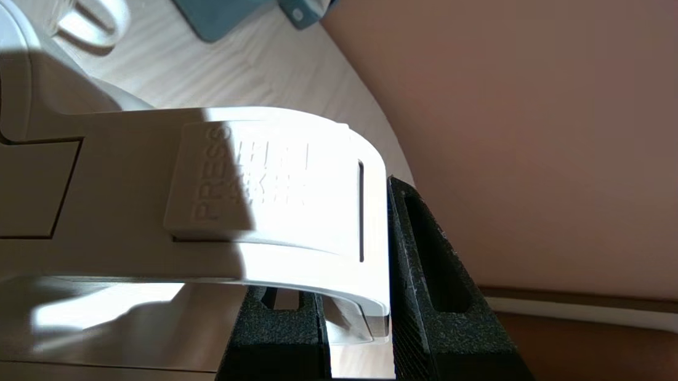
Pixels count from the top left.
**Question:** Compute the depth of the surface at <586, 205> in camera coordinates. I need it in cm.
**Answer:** 54.5 centimetres.

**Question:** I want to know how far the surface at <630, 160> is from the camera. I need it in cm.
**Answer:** 46.9 centimetres.

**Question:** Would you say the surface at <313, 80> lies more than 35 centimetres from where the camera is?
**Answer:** Yes.

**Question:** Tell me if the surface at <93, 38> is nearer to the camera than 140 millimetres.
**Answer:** No.

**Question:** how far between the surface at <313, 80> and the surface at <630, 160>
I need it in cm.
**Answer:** 37.5 centimetres.

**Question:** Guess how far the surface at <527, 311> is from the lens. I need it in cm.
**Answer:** 77.9 centimetres.

